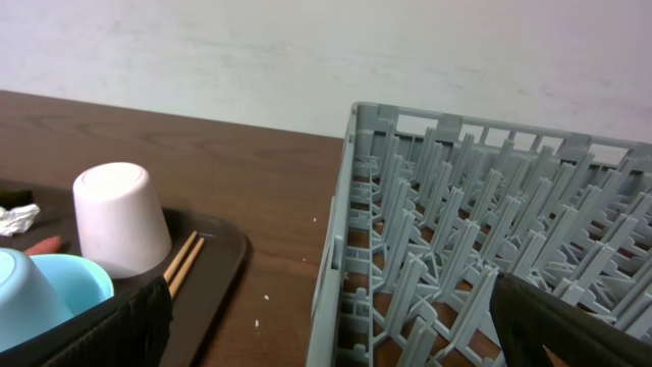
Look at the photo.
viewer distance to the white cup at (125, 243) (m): 0.28
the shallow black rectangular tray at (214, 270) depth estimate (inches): 12
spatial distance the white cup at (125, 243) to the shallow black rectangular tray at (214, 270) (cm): 8
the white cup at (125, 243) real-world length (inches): 4
